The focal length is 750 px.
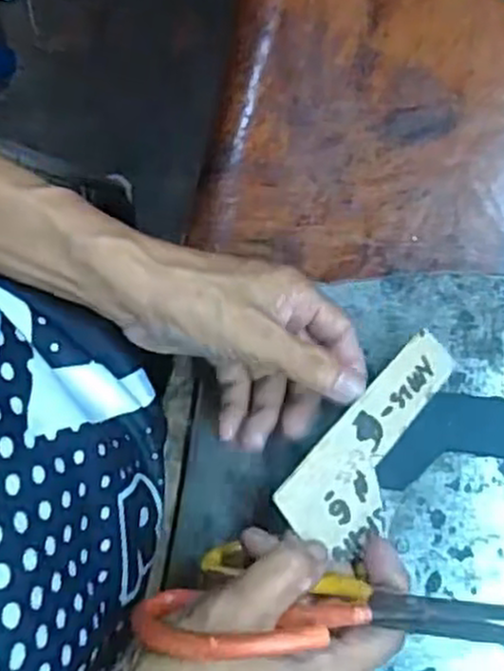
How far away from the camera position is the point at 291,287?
0.39m

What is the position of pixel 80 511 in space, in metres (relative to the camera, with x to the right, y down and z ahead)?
(-0.072, 0.075, 0.358)

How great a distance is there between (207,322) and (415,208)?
165mm

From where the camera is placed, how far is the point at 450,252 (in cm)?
44.5

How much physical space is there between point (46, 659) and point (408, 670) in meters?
0.20

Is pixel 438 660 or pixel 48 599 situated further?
pixel 438 660

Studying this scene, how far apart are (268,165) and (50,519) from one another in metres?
0.24

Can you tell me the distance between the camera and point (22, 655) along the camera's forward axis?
0.30 meters

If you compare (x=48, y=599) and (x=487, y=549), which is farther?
(x=487, y=549)

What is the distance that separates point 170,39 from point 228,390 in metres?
1.30

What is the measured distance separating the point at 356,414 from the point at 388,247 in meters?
0.11

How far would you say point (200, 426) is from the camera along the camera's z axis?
0.45 m

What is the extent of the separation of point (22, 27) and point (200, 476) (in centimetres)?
140.3

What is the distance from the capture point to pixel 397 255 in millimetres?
451

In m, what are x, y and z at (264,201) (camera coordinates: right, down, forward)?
(0.009, -0.085, 0.461)

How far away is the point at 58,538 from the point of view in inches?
13.30

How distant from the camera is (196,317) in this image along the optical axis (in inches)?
14.37

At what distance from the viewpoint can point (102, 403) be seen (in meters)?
0.41

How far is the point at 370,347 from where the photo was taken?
448mm

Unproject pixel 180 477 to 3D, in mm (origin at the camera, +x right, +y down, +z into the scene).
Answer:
(-38, 79, 458)
